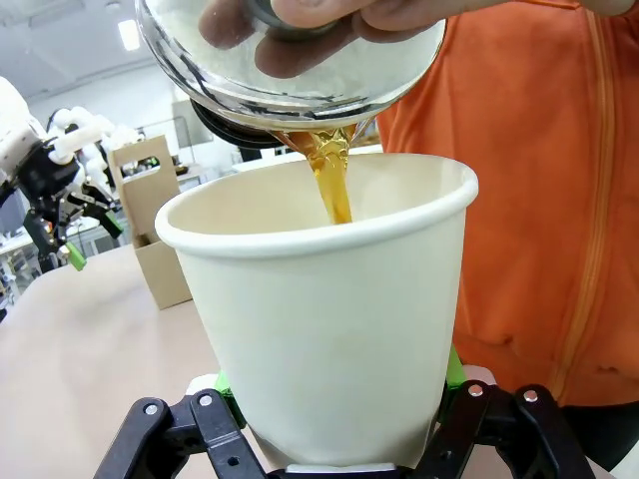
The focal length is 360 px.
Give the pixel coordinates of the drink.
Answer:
[337,189]

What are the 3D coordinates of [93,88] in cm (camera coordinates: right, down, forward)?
(-381.3, -268.4, 484.4)

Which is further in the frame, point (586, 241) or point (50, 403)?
point (50, 403)

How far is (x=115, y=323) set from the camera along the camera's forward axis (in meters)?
0.436

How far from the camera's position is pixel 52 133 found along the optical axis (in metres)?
1.590

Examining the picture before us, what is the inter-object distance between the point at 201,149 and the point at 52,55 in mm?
3072

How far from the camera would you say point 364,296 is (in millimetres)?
64

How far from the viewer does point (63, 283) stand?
62.8 centimetres

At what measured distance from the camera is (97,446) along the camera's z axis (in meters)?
0.233

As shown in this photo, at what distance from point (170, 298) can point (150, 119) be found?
603.1cm

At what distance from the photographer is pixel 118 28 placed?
323.1cm

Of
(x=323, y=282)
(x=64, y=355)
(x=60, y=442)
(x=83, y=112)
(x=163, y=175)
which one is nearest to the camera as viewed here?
(x=323, y=282)

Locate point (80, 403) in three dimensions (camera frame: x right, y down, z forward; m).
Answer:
(-0.242, 0.157, 0.286)

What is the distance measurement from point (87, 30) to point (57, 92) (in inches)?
99.52

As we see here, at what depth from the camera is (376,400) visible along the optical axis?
0.250ft

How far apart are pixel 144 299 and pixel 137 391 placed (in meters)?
0.223

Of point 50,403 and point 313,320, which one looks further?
point 50,403

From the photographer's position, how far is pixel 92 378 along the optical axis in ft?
1.066
